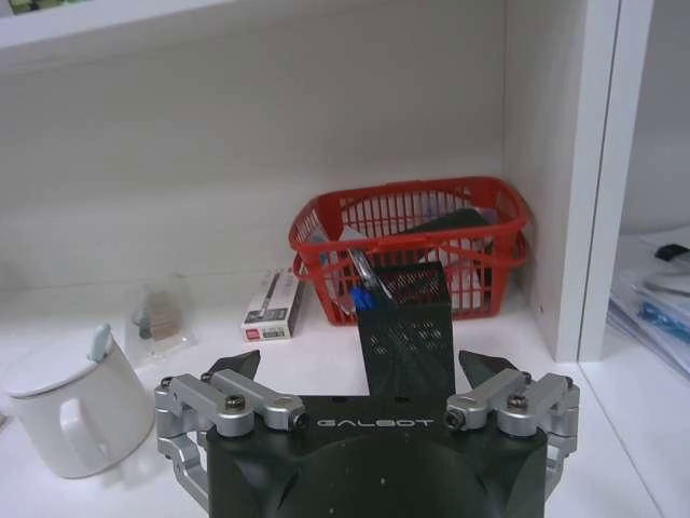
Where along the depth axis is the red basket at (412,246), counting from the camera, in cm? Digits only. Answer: 39.0
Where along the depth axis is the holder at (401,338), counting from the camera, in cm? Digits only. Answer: 31.5
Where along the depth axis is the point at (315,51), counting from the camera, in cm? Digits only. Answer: 49.4
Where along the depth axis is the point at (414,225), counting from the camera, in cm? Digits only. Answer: 56.0
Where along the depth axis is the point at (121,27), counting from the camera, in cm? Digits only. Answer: 30.9
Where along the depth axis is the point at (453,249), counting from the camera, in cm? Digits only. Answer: 38.8
